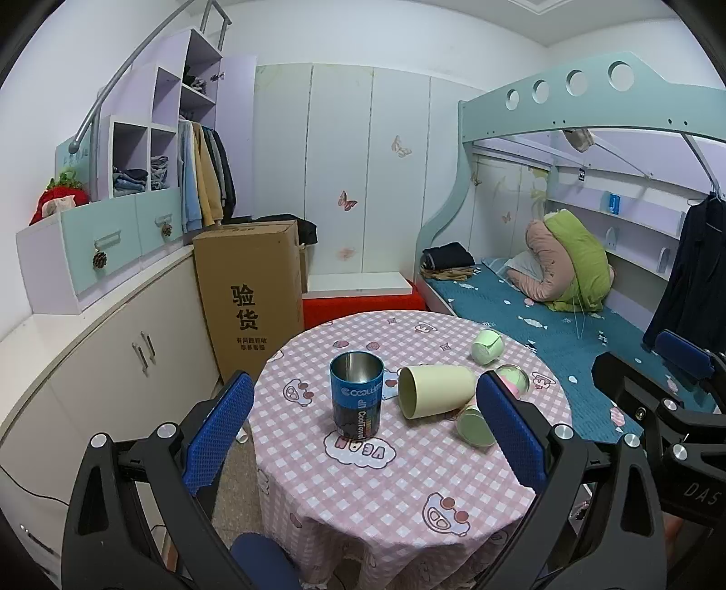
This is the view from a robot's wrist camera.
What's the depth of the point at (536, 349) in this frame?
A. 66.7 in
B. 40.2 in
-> B
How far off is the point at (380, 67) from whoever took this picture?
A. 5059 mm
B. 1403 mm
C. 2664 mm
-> B
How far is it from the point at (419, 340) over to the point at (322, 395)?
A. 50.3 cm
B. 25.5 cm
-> B
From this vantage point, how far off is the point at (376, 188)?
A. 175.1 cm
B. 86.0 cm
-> A
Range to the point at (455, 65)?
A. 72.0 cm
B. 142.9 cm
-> B
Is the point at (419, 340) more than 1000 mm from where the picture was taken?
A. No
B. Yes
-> A
